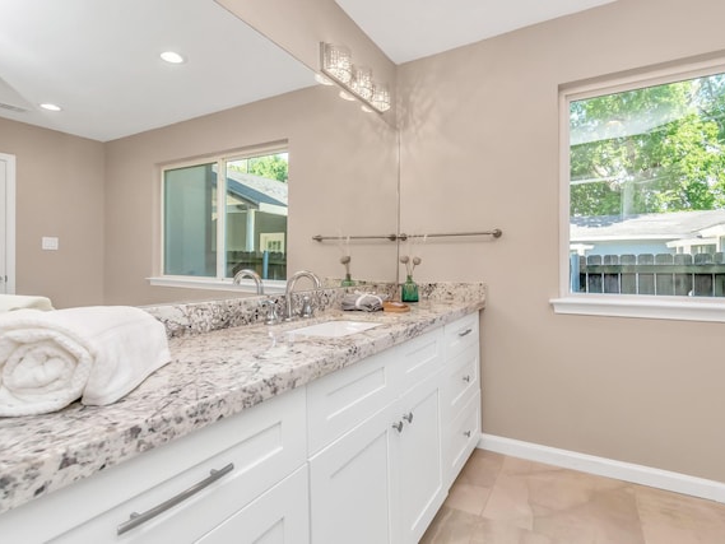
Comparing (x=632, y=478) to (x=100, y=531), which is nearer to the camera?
(x=100, y=531)

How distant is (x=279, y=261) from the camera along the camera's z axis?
1689 mm

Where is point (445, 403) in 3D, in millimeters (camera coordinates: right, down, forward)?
(355, 561, 1644)

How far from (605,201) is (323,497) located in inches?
78.4

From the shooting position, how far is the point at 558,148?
203 centimetres

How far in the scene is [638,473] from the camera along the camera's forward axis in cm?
185

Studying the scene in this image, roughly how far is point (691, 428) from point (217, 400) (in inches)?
85.4

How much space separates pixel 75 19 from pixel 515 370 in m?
2.30

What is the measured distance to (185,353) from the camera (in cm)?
97

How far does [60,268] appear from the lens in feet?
3.29

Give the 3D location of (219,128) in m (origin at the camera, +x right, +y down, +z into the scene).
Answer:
(-0.52, -0.52, 1.42)

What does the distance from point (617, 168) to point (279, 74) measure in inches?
68.8

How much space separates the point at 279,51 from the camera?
1.66m

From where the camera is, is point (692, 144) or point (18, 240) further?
point (692, 144)

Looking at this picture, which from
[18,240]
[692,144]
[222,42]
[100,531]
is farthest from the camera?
[692,144]

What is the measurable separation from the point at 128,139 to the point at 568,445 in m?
2.37

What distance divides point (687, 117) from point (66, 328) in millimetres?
2513

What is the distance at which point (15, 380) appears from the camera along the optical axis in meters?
0.56

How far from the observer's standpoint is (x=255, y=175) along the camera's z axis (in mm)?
1615

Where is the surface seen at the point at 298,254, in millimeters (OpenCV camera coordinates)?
(-290, -82, 1778)

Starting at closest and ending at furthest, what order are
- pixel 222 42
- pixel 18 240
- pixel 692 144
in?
1. pixel 18 240
2. pixel 222 42
3. pixel 692 144

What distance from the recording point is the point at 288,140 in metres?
1.74
